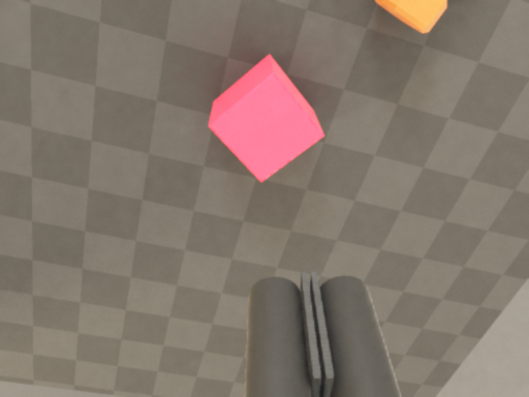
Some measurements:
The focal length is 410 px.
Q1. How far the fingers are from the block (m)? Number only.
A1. 0.113

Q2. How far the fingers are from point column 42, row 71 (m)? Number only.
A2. 0.198

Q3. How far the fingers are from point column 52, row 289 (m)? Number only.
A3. 0.260

